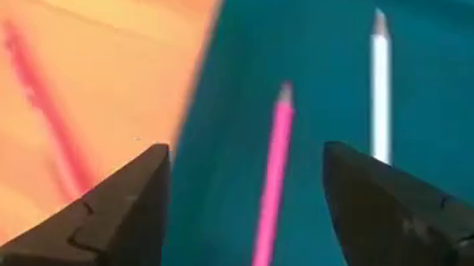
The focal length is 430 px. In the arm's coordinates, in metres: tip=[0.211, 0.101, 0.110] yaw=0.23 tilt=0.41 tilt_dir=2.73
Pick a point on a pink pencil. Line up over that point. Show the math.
Pink pencil: pixel (281, 127)
Spot straight below the gripper: (303, 94)
Offset right in the picture ≈ -0.012 m
Offset up in the picture ≈ -0.019 m
Picture right, in the arm's axes = (cos(yaw), sin(yaw)) = (cos(0.23), sin(0.23)) = (0.974, 0.228)
Picture up, in the arm's axes = (-sin(yaw), cos(yaw)) = (-0.228, 0.974)
Move = offset right * picture right + offset up * picture up = -0.012 * (0.974, 0.228) + (-0.019) * (-0.228, 0.974) = (-0.007, -0.021) m
New position = tip + move = (0.211, 0.101) + (-0.007, -0.021) = (0.204, 0.080) m
Length of the move = sqrt((-0.007)^2 + (-0.021)^2) = 0.022 m
Lined up to begin with (within 0.02 m)? 0.022 >= 0.02, so no
